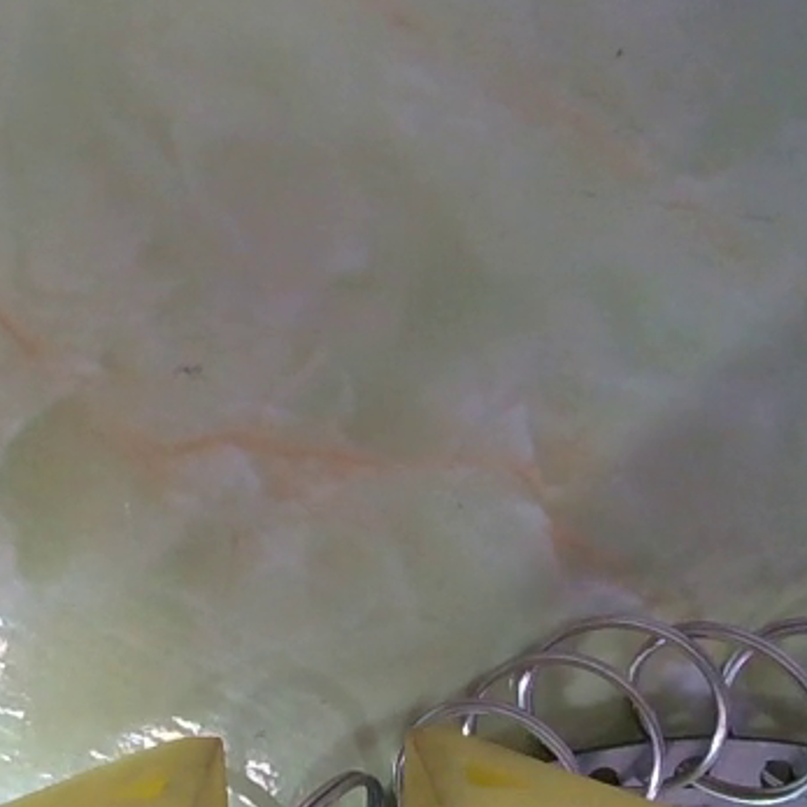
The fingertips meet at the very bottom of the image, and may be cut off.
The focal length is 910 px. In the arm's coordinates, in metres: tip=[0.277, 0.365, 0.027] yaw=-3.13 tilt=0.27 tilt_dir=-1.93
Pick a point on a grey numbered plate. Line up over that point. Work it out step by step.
Grey numbered plate: at (712, 782)
Where the gripper would land: (302, 708)
Offset right in the image ≈ 0.053 m
Offset up in the image ≈ -0.015 m
Image right, in the arm's axes = (cos(yaw), sin(yaw)) = (cos(-3.13), sin(-3.13)) = (-1.000, -0.012)
Image up, in the arm's axes = (-sin(yaw), cos(yaw)) = (0.012, -1.000)
Move = offset right * image right + offset up * image up = 0.053 * (-1.000, -0.012) + (-0.015) * (0.012, -1.000) = (-0.053, 0.014) m
New position = tip + move = (0.277, 0.365) + (-0.053, 0.014) = (0.224, 0.379) m
Distance to move = sqrt((-0.053)^2 + 0.014^2) = 0.055 m
Lined up before the move (within 0.02 m)? 0.055 >= 0.02, so no
